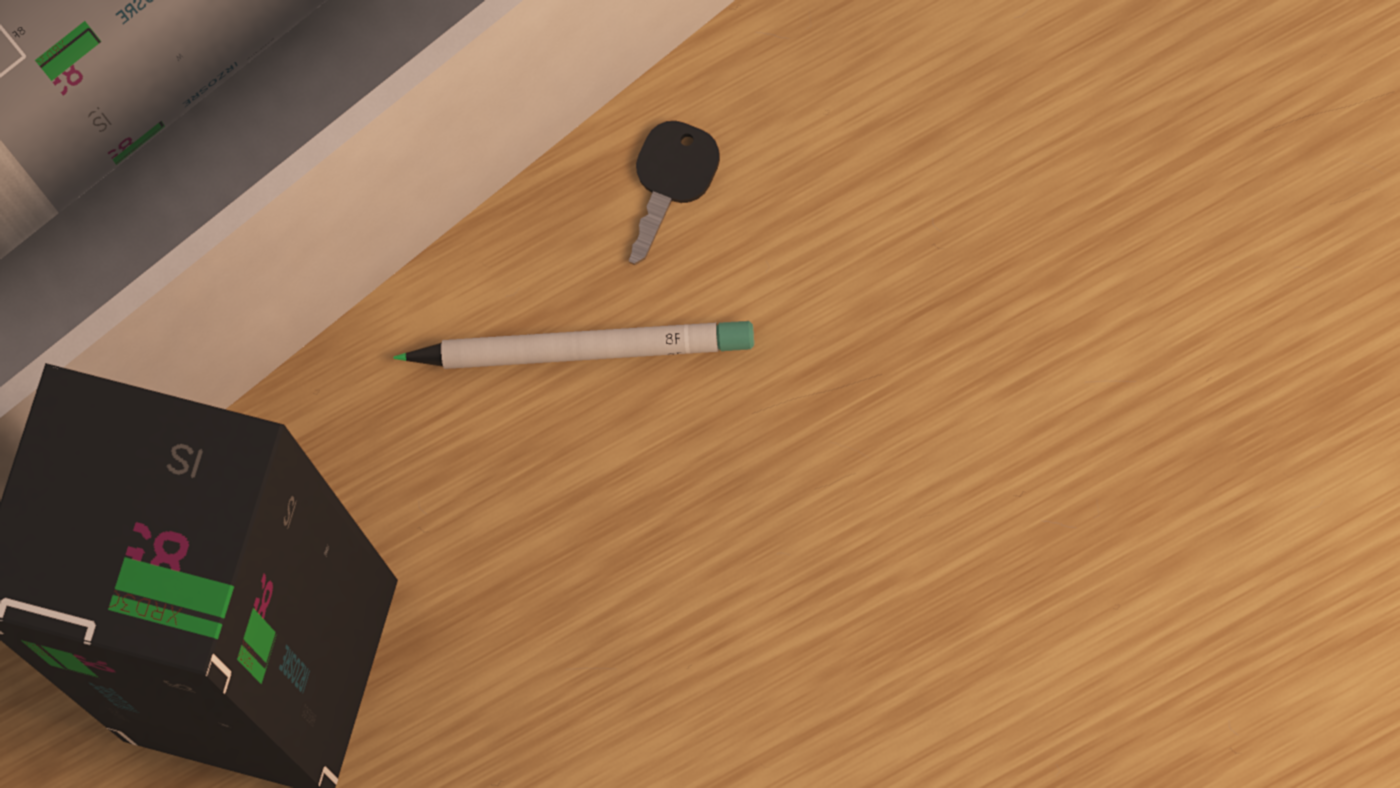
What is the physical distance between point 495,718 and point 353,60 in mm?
212

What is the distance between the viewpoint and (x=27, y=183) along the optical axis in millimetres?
1337

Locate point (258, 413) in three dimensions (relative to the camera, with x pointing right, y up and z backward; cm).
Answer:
(-13.5, -0.6, -137.3)

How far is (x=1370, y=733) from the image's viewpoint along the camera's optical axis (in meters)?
1.32

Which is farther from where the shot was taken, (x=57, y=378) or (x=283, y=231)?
(x=283, y=231)

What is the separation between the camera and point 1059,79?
1.38 meters

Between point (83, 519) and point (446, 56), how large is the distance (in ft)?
0.61

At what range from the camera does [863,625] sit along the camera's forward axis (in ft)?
4.40

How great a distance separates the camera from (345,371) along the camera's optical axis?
1374 mm

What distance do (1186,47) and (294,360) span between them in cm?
28.9

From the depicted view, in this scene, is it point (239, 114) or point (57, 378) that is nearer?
point (57, 378)

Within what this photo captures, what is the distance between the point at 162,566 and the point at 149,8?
0.765ft

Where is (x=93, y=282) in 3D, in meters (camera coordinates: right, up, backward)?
(-0.187, 0.034, -1.385)

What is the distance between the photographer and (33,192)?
4.397ft

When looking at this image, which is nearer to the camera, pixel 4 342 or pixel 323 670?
pixel 323 670

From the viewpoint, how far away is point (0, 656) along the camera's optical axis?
4.466ft

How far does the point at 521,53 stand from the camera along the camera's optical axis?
130.4cm
